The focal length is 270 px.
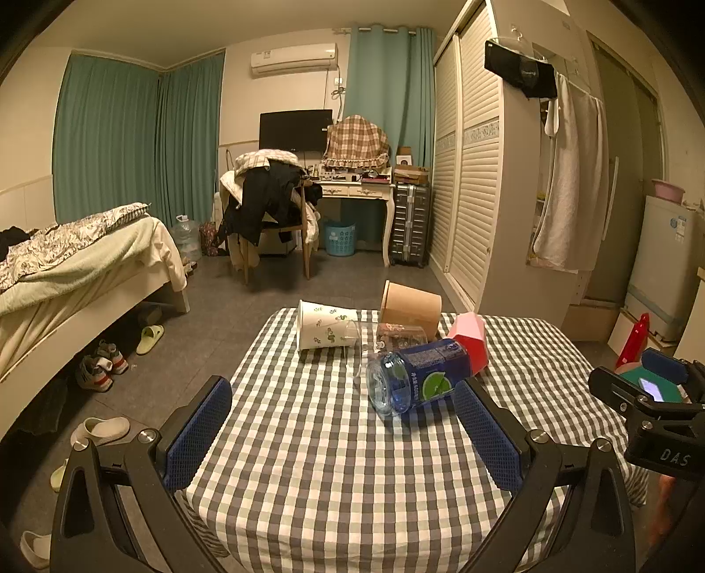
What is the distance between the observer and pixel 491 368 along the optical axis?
34.5 centimetres

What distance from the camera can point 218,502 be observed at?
0.564 ft

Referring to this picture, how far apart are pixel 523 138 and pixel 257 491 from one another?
1.396 metres

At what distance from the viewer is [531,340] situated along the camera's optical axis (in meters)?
0.406

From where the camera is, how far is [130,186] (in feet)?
7.181

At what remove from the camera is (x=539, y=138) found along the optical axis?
2.662 feet

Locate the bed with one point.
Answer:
(83, 282)

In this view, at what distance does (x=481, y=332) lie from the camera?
1.088ft

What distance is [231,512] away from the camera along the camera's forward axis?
165 millimetres

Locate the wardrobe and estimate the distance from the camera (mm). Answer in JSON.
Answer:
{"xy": [476, 176], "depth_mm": 1345}

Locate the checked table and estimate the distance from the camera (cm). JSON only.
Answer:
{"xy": [334, 462], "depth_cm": 22.6}

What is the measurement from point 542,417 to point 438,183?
231.3 centimetres

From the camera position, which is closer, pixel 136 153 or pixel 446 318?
pixel 446 318

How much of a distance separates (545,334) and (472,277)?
3.573ft

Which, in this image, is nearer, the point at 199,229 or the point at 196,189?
the point at 199,229

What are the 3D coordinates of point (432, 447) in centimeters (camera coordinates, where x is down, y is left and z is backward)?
(14.8, -9.2, -23.7)

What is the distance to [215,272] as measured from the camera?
210.7 centimetres

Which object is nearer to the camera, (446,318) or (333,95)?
(446,318)

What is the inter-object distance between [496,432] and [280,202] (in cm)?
153.7

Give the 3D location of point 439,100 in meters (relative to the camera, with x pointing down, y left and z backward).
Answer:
(-1.833, -0.878, -1.855)
